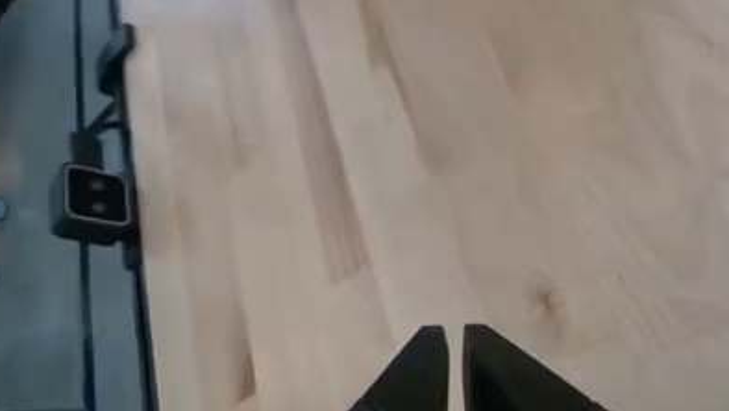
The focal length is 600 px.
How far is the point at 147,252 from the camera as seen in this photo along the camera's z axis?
40.7cm

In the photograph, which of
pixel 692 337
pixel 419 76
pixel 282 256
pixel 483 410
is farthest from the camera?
pixel 282 256

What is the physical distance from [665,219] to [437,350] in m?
0.141

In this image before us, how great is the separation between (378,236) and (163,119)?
0.745 ft

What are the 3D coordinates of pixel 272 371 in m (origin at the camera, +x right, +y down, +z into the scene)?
(-0.046, 0.084, 0.302)

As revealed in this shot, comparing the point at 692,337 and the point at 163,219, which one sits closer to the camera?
the point at 692,337

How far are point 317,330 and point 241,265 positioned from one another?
0.073 m

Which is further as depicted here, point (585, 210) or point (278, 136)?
point (278, 136)

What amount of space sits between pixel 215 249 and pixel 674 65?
25.8 cm

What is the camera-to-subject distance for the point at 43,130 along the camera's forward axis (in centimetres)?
273.0

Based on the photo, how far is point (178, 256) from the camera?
38.1 centimetres

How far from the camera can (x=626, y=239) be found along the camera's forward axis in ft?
0.666

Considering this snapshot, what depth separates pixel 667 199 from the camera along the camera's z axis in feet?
0.648

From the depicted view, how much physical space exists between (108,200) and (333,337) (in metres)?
0.217

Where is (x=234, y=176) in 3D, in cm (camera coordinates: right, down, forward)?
(-7.7, -1.6, 36.1)

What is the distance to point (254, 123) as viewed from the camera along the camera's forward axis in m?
0.360

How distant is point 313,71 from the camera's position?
0.334 meters

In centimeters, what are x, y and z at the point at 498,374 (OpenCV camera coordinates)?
(1.8, 2.3, 8.0)

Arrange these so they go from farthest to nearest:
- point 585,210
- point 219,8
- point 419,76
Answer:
point 219,8 > point 419,76 > point 585,210

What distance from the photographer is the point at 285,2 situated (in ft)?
1.201

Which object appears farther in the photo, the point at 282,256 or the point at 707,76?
the point at 282,256

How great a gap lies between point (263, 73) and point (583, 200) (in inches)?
8.58

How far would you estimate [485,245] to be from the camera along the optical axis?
0.783 ft
